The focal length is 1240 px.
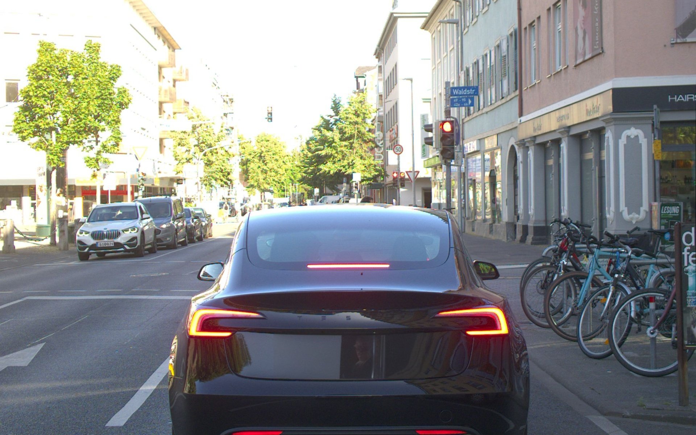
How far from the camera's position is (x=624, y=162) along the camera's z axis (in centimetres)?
2735

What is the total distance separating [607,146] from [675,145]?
9.95 ft

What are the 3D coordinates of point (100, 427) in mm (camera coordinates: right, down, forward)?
(-1640, 1423, 8305)

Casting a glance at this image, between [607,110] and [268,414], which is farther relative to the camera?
[607,110]

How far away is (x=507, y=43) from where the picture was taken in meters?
45.0

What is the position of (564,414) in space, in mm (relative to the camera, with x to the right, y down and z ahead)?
(1531, 1400, 8680)

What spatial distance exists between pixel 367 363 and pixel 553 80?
3097 cm

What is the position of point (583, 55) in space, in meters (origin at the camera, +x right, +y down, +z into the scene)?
(6.08, -4.00, 31.69)

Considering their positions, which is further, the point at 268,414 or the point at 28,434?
the point at 28,434

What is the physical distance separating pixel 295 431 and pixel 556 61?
3095cm

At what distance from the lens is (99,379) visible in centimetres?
1038

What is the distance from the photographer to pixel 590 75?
31.0 m

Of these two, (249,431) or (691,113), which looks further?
(691,113)

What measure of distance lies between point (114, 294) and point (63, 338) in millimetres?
6128

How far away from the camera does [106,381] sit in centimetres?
1027

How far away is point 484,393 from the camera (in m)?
5.69

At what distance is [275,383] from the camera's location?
18.9ft

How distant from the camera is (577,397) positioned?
948 cm

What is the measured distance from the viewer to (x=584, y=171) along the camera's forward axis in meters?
32.3

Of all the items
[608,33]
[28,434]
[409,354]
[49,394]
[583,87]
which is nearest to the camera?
[409,354]

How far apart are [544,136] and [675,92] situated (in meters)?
10.3

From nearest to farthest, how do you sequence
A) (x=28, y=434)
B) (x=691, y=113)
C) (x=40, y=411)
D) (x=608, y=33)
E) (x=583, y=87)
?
(x=28, y=434) < (x=40, y=411) < (x=691, y=113) < (x=608, y=33) < (x=583, y=87)

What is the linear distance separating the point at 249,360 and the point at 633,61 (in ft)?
75.1
